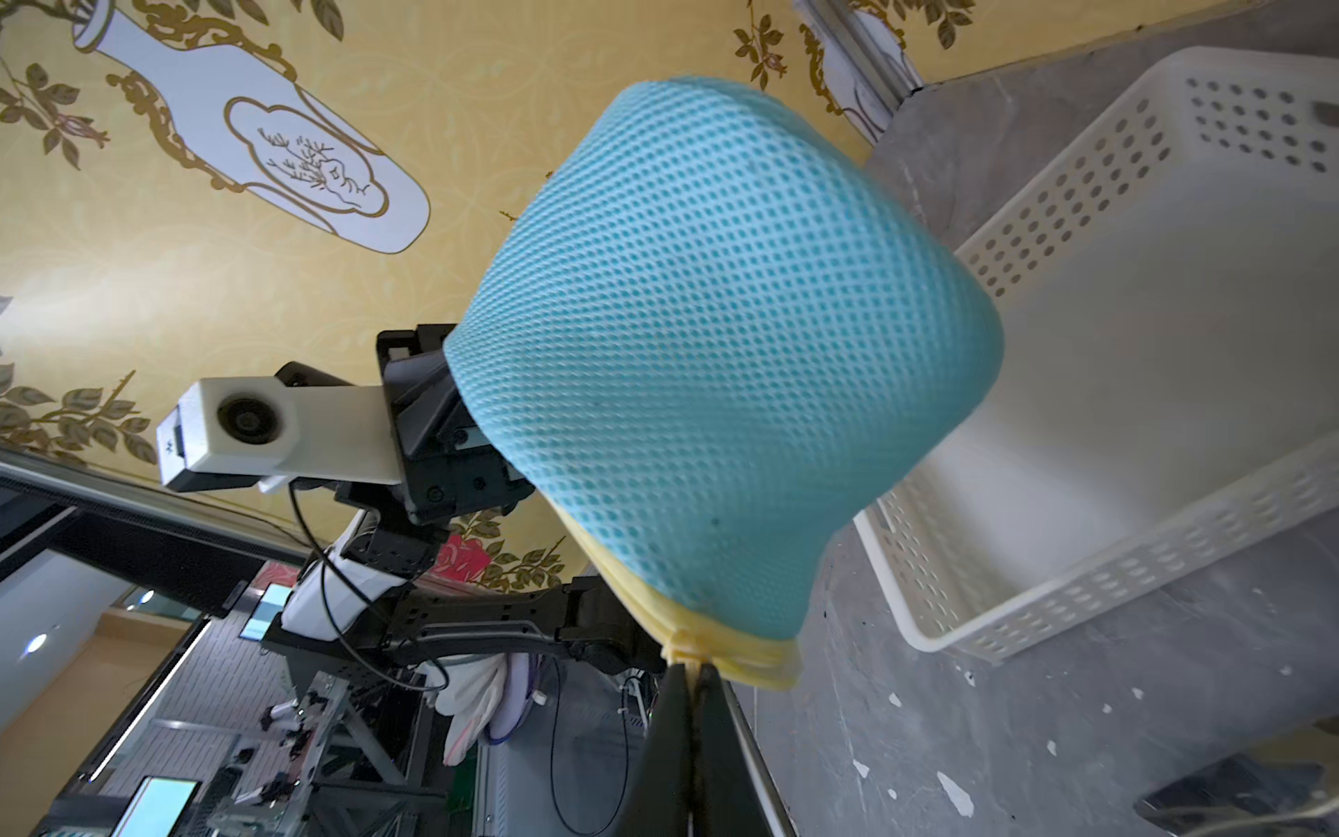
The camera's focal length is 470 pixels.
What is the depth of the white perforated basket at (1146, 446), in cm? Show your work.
Actual span ≈ 32.4 cm
Edges: (1097, 119), (1097, 613)
Span in the image = 613 − 119 = 494 px
Depth = focal length × actual span / span in the image = 470 × 32.4 / 494 = 30.8 cm
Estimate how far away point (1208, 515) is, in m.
0.23
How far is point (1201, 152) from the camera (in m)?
0.35
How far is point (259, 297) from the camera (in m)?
0.59
